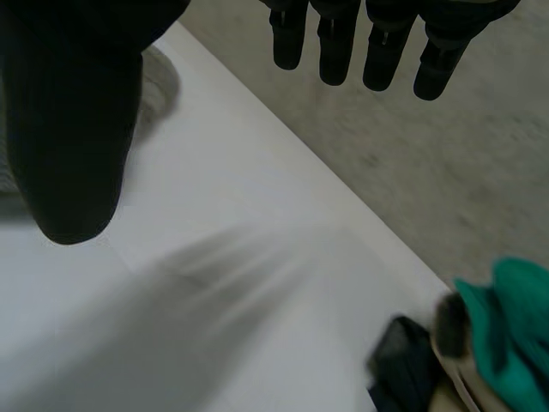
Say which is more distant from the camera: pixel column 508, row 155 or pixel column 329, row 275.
Pixel column 508, row 155
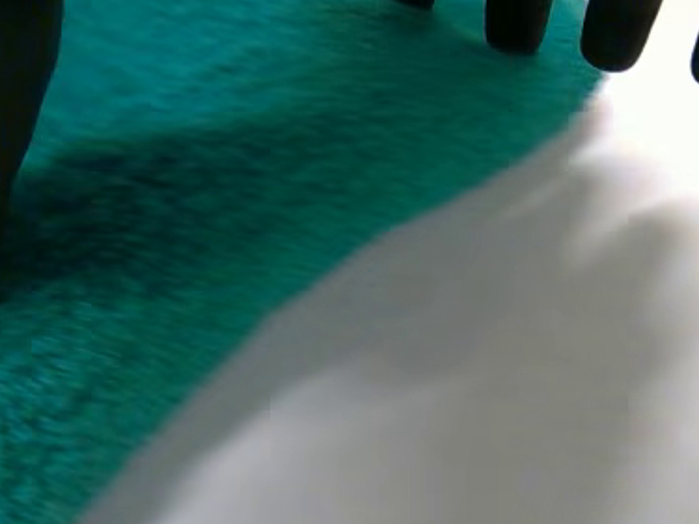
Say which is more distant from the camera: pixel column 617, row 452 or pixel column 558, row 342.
Pixel column 558, row 342
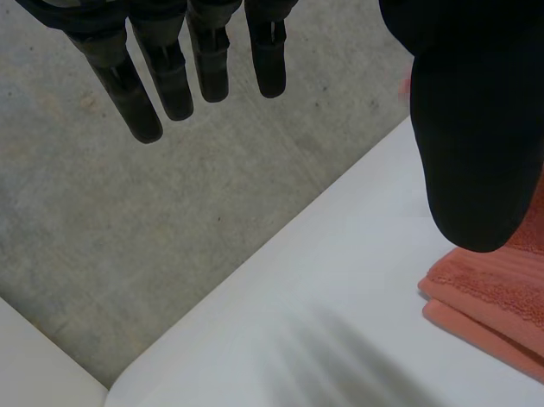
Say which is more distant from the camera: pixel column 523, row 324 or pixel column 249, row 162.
Pixel column 249, row 162
